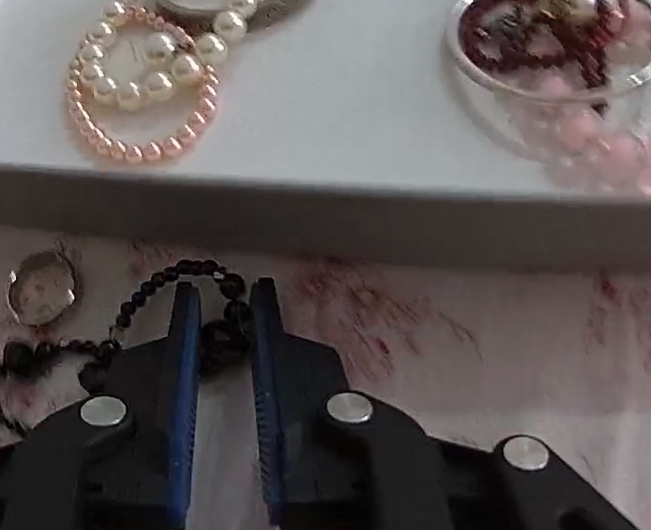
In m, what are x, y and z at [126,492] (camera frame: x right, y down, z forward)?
(-0.025, 0.032, 0.070)

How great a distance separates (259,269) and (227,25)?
0.08 metres

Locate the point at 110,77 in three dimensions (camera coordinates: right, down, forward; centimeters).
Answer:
(-6.8, -5.9, 16.5)

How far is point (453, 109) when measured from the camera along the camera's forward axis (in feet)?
0.51

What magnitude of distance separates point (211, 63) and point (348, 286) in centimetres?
7.9

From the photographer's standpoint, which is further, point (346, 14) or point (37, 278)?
point (346, 14)

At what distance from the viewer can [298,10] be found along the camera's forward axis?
17.8cm

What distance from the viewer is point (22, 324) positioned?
135 millimetres

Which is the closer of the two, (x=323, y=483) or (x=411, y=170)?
(x=323, y=483)

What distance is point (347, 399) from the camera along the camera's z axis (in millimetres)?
86

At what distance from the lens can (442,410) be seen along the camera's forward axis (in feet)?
0.39

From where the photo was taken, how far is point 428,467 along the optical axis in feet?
0.24

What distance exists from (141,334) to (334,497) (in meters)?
0.07

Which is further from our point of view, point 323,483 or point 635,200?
point 635,200

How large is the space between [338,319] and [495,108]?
0.07 m

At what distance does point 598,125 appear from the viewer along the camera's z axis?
0.446 ft

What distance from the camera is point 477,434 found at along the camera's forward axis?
117 millimetres

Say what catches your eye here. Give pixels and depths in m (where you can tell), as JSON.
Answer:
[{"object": "pink pearl bracelet", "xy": [138, 109]}, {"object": "glass dish", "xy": [562, 72]}, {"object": "black bead string", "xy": [77, 349]}, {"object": "silver cuff bangle", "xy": [287, 7]}, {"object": "small round silver-rimmed pendant", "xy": [44, 288], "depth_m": 0.140}, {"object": "shallow grey tray", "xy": [375, 223], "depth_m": 0.114}]
